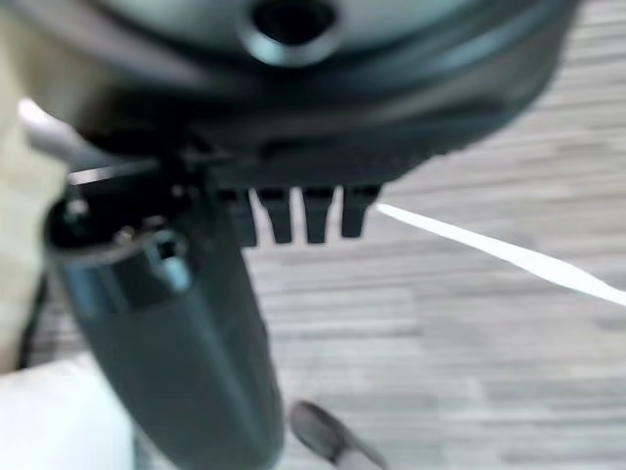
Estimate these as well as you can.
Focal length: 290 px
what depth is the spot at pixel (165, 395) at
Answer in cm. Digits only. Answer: 7.3
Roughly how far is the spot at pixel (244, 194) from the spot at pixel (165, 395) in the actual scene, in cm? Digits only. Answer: 6.1
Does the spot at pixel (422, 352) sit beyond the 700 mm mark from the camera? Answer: No
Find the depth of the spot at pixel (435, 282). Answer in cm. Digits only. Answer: 62.1
